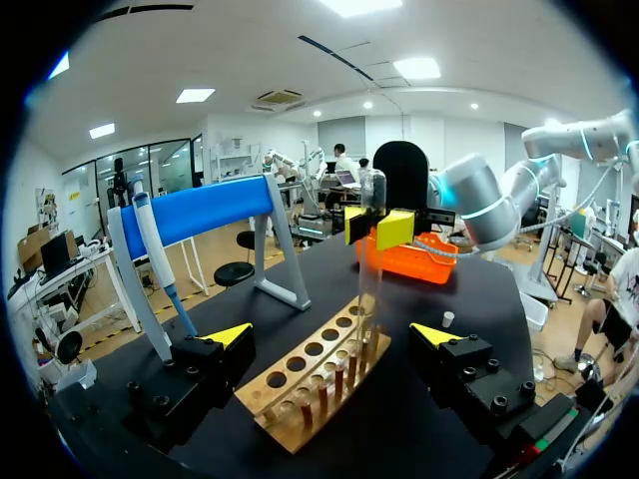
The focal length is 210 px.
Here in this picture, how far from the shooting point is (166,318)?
136.1 cm

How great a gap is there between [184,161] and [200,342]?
6.16 metres

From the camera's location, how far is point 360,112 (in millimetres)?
4619

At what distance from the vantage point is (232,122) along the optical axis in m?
3.86

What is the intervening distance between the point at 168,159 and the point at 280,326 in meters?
5.91

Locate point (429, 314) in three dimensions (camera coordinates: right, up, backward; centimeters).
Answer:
(20.7, -13.5, -39.2)

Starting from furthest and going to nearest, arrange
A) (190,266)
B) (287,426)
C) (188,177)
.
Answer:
1. (188,177)
2. (190,266)
3. (287,426)

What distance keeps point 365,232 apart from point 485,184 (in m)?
0.29

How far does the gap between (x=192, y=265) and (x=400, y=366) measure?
279.4 cm

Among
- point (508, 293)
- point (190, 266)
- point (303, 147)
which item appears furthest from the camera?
point (303, 147)

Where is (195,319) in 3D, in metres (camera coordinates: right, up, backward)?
(-0.292, -0.152, -0.374)

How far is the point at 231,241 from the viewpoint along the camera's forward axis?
10.117 ft

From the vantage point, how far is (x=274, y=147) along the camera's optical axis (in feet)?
16.28

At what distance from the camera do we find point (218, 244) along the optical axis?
2995 mm

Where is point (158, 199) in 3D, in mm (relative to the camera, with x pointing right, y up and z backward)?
(-232, 69, -211)

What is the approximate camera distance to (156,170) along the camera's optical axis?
11.878 ft

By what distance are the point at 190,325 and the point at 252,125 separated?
5412 mm

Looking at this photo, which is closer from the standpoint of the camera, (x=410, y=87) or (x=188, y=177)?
(x=410, y=87)

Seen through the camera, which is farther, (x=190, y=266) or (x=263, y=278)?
(x=190, y=266)

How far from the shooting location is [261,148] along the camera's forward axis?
4.57 m

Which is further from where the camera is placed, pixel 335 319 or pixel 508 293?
pixel 508 293

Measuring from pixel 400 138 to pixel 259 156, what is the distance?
3.63m

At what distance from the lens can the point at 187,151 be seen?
4245mm
